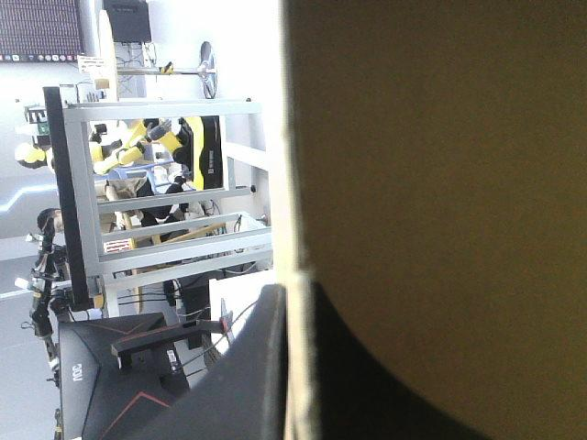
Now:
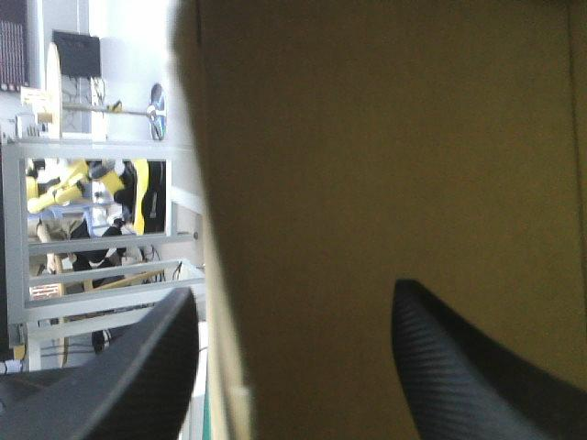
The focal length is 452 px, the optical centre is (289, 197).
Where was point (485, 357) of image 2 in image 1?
on the gripper
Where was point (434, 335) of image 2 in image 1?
on the gripper
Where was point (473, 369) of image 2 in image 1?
on the gripper
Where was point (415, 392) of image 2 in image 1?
on the gripper
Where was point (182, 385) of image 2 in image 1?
on the gripper
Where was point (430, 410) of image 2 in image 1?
on the gripper
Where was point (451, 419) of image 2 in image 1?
on the gripper
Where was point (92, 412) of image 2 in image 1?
on the gripper
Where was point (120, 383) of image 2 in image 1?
on the gripper
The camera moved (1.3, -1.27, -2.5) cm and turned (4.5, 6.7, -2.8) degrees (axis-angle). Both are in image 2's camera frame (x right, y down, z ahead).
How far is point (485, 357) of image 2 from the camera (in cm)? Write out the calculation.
In image 1: it moves with the camera, so can't triangulate
Depth ≈ 8.0 cm
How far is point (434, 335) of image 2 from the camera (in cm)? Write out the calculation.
In image 1: it moves with the camera, so can't triangulate
Depth ≈ 9.1 cm
